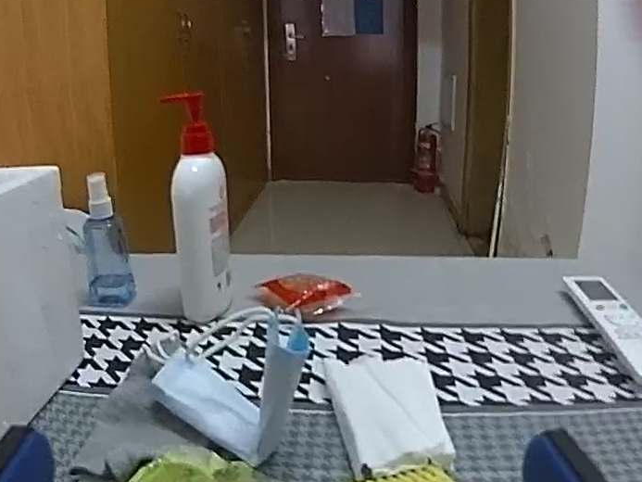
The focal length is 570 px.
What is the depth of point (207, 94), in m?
2.45
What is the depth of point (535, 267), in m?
0.61
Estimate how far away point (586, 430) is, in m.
0.34
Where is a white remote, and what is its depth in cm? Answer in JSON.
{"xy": [625, 329], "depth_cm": 42.3}
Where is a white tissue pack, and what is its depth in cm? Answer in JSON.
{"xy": [389, 408], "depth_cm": 35.4}
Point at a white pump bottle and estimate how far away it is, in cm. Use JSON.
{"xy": [201, 232], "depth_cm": 47.7}
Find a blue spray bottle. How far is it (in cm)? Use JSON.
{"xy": [107, 250], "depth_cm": 52.8}
